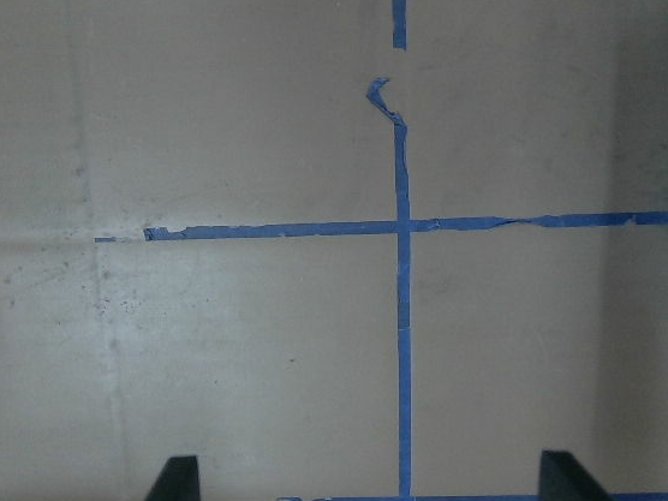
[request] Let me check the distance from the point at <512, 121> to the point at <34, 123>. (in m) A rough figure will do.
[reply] Roughly 0.37 meters
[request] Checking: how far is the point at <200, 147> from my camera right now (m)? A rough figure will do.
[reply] Roughly 0.44 meters
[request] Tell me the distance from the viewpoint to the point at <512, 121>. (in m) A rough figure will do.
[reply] Roughly 0.43 meters
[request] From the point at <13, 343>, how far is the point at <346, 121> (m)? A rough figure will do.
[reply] Roughly 0.34 meters
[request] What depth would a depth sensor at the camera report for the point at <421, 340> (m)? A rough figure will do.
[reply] Roughly 0.46 meters
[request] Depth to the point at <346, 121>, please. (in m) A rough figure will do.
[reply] Roughly 0.43 meters
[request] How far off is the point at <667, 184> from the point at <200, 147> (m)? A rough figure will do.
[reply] Roughly 0.37 meters
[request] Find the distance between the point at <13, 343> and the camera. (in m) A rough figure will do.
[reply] Roughly 0.47 meters
